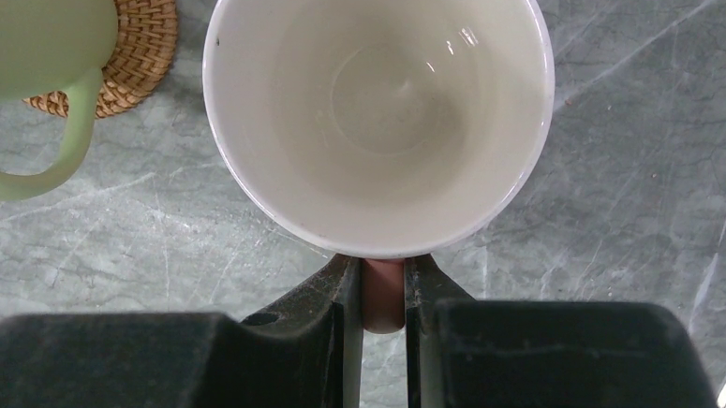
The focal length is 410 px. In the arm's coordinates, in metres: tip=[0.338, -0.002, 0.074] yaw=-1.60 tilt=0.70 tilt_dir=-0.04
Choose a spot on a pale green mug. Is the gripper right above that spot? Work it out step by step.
Pale green mug: pixel (59, 20)
Going straight down, the gripper lands at: (388, 244)
Error right in the image ≈ -0.117 m
Error up in the image ≈ 0.081 m
Image right, in the arm's axes = (cos(yaw), sin(yaw)) = (cos(-1.60), sin(-1.60)) = (-0.029, -1.000)
Image up, in the arm's axes = (-sin(yaw), cos(yaw)) = (1.000, -0.029)
Move = error right × image right + error up × image up = -0.117 × (-0.029, -1.000) + 0.081 × (1.000, -0.029) = (0.084, 0.115) m
New position = tip + move = (0.338, -0.002) + (0.084, 0.115) = (0.422, 0.113) m
Length of the move = √(0.084² + 0.115²) = 0.142 m
Lined up (within 0.02 m)? 0.142 ≥ 0.02, so no
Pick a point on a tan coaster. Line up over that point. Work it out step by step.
Tan coaster: pixel (139, 64)
Going straight down, the gripper lands at: (388, 244)
Error right in the image ≈ -0.120 m
Error up in the image ≈ 0.073 m
Image right, in the arm's axes = (cos(yaw), sin(yaw)) = (cos(-1.60), sin(-1.60)) = (-0.029, -1.000)
Image up, in the arm's axes = (-sin(yaw), cos(yaw)) = (1.000, -0.029)
Move = error right × image right + error up × image up = -0.120 × (-0.029, -1.000) + 0.073 × (1.000, -0.029) = (0.076, 0.118) m
New position = tip + move = (0.338, -0.002) + (0.076, 0.118) = (0.414, 0.116) m
Length of the move = √(0.076² + 0.118²) = 0.140 m
Lined up already (within 0.02 m)? 0.140 ≥ 0.02, so no
